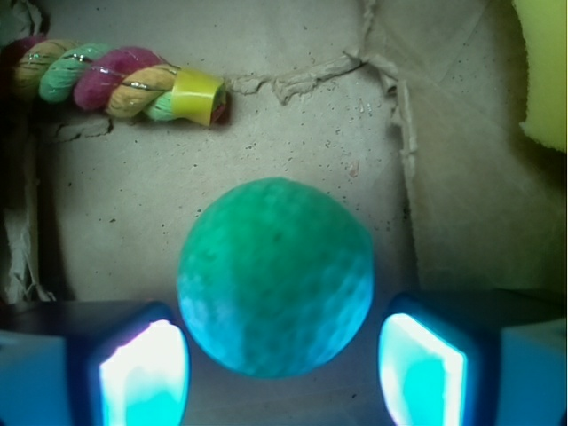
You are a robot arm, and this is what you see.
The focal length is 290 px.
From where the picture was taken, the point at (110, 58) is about 2.7 in away.
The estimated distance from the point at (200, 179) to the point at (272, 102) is 1.2 in.
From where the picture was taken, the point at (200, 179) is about 3.3 in away.
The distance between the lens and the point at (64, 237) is 3.4 in.
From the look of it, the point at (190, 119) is 3.3 in from the camera.
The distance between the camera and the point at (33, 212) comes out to 3.1 in.
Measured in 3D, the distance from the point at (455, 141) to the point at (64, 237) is 4.5 in.
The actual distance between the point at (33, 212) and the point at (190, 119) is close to 2.1 in.
